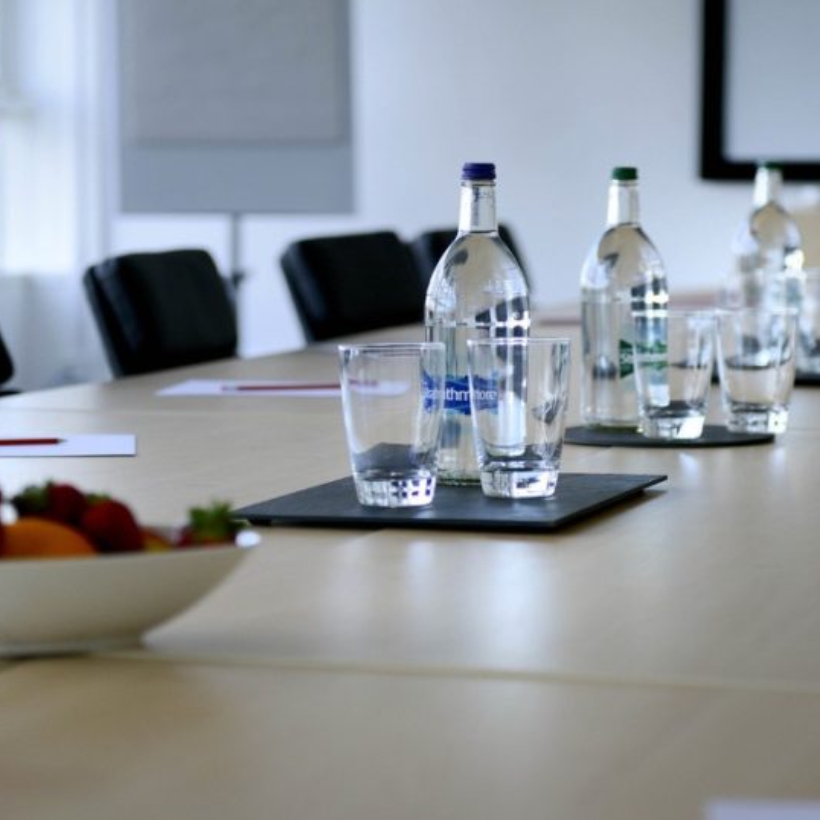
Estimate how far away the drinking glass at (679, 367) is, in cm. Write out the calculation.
Endpoints: (673, 310), (673, 441)
Actual size ≈ 14.6 cm
Size in the image = 441 - 310 = 131 px
Focal length ≈ 1990 px
Depth = focal length · actual size / size in the image = 1990 · 14.6 / 131 = 221.8 cm
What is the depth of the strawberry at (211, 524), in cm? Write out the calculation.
Endpoints: (180, 530), (245, 524)
Actual size ≈ 3.7 cm
Size in the image = √((245 - 180)² + (530 - 524)²) = 65 px
Depth = focal length · actual size / size in the image = 1990 · 3.7 / 65 = 113.3 cm
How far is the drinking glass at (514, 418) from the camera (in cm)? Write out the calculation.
Endpoints: (520, 338), (520, 500)
Actual size ≈ 14.1 cm
Size in the image = 500 - 338 = 162 px
Depth = focal length · actual size / size in the image = 1990 · 14.1 / 162 = 173.2 cm
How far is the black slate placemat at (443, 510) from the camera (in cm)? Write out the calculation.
Endpoints: (240, 507), (629, 501)
Actual size ≈ 32.5 cm
Size in the image = √((629 - 240)² + (507 - 501)²) = 389 px
Depth = focal length · actual size / size in the image = 1990 · 32.5 / 389 = 166.3 cm
